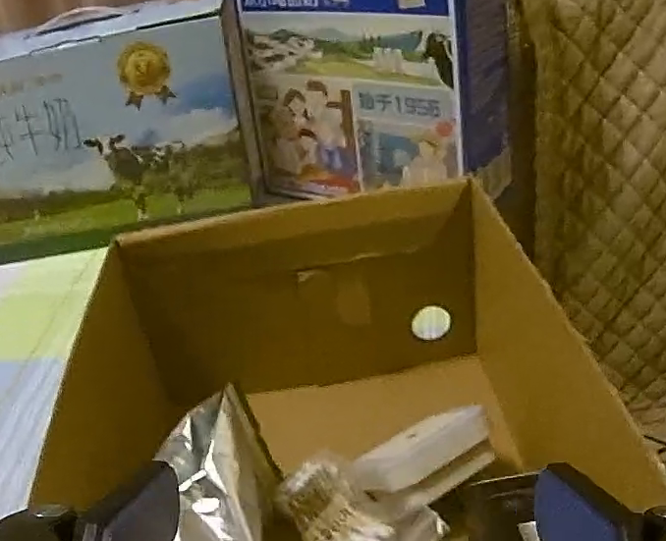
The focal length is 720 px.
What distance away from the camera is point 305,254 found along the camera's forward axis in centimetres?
41.8

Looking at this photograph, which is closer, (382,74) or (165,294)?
(165,294)

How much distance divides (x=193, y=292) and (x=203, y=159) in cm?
23.8

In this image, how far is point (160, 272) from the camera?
414 millimetres

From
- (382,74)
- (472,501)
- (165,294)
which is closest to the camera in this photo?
(472,501)

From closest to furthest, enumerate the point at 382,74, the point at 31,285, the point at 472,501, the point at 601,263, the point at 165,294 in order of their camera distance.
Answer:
1. the point at 472,501
2. the point at 165,294
3. the point at 382,74
4. the point at 31,285
5. the point at 601,263

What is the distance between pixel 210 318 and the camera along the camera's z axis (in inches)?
17.09

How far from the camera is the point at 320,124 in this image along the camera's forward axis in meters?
0.64

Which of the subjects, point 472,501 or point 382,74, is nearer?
point 472,501

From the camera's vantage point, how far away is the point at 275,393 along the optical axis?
46.8cm

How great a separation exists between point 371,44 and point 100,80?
0.23 m

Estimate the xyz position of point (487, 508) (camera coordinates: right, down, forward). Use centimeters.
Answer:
(6.0, 9.2, 27.2)

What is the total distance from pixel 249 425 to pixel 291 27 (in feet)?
1.21

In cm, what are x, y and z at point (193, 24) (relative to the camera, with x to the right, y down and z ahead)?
(-11.4, -20.1, 56.9)

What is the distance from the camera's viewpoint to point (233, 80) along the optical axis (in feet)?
1.97

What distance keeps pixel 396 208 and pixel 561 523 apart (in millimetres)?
310

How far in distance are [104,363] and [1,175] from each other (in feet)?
1.17

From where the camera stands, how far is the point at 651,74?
631 millimetres

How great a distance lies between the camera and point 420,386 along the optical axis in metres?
0.46

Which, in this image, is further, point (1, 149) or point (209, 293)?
point (1, 149)

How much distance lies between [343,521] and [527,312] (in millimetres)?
131

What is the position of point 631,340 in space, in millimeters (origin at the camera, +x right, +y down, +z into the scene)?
(320, 73, 743)

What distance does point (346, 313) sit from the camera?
442 millimetres
